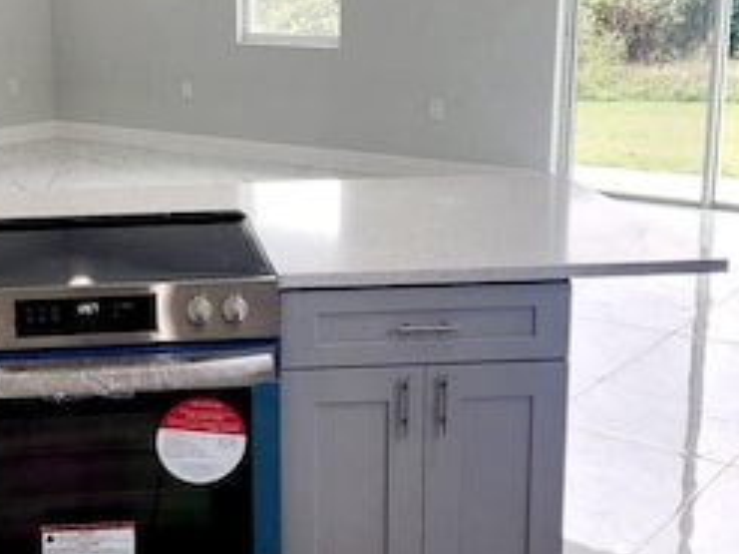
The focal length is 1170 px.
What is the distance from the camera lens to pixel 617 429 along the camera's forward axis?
3.52m

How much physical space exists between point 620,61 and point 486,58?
29.0 inches

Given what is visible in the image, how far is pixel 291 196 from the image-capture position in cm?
263

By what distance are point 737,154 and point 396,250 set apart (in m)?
4.65

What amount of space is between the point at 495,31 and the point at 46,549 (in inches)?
207

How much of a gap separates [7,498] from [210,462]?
36 cm

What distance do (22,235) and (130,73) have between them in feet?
19.8

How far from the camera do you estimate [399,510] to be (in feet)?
7.16

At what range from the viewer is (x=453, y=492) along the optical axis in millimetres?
2199

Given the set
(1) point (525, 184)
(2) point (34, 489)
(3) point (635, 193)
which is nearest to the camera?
(2) point (34, 489)

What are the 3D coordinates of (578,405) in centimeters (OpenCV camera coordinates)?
(62, 39, 370)

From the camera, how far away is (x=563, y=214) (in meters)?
2.47

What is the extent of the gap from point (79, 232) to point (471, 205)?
0.84 meters

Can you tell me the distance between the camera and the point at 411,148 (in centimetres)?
719

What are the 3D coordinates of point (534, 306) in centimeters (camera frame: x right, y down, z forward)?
(28, 5, 213)

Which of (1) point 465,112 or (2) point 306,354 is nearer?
(2) point 306,354

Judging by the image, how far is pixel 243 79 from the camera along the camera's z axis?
7.62 metres

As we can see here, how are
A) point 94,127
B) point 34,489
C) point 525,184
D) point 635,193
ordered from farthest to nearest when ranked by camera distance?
point 94,127 > point 635,193 > point 525,184 > point 34,489

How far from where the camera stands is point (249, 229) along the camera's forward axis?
2.30 m

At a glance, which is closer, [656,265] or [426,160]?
[656,265]

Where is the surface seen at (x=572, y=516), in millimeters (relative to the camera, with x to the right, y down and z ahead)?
(484, 580, 2989)

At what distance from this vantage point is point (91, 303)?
1867 mm

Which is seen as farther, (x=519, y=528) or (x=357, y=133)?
(x=357, y=133)
